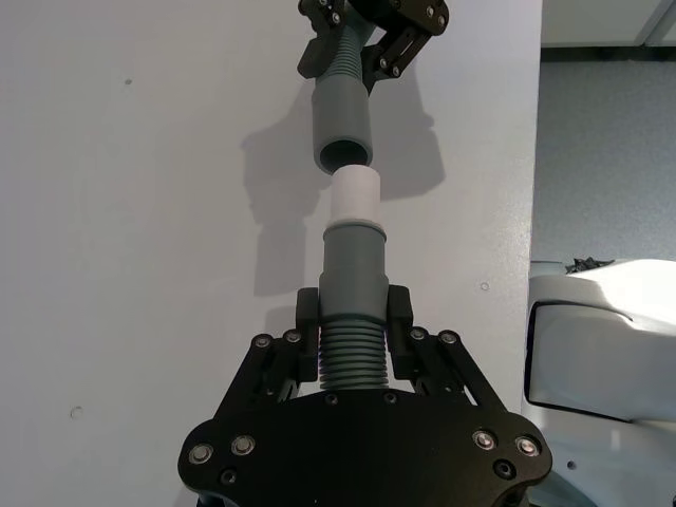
Input: Guess how far the point at (645, 229) is from the lens.
Output: ~96.7 centimeters.
Input: How far away does the point at (377, 464) sit from the point where this was shot?
Output: ~10.2 centimeters.
Input: what is distance of the point at (120, 249) to the camera
Output: ~24.9 centimeters.
Input: Is the point at (670, 333) further away from the camera than the point at (211, 88)?
Output: Yes.
Input: I want to know how far the point at (489, 156) is from the camera.
Output: ~26.9 centimeters.
